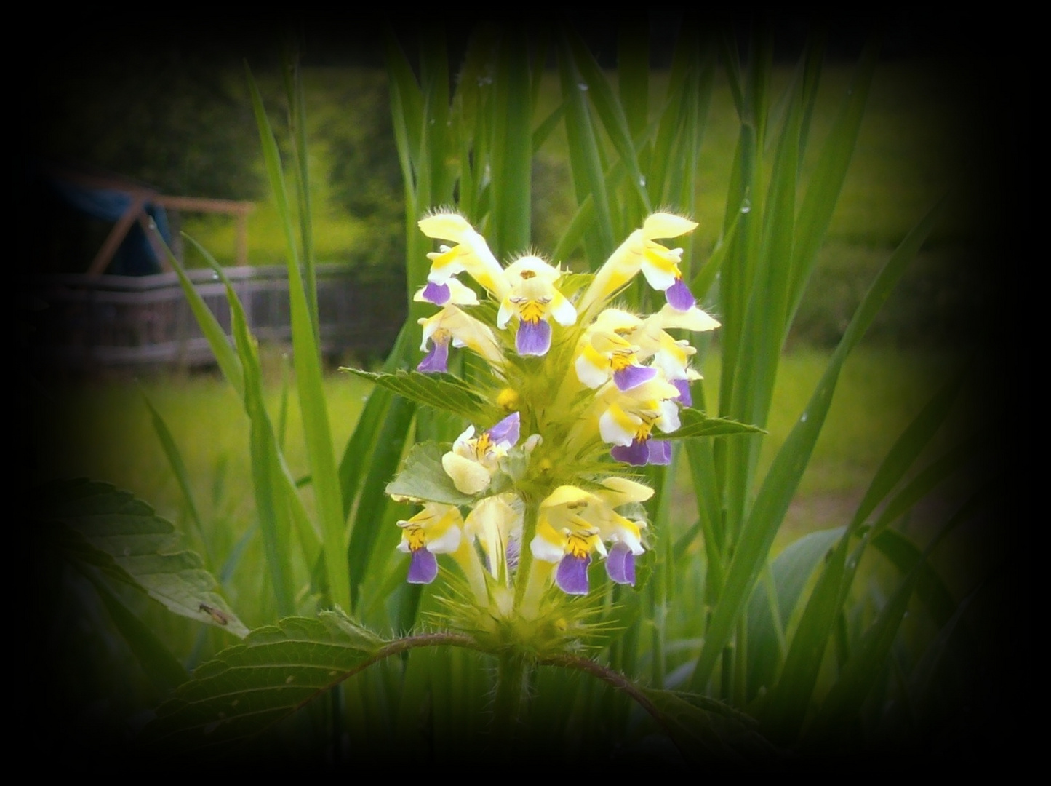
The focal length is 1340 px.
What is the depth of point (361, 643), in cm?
33.5
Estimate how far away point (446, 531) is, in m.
0.343
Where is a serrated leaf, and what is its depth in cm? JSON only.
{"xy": [261, 682], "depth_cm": 33.5}
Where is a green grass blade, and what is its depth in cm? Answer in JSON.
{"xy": [308, 381], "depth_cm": 38.1}
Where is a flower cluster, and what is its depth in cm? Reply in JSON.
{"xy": [553, 402], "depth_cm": 34.3}
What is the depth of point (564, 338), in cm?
34.4
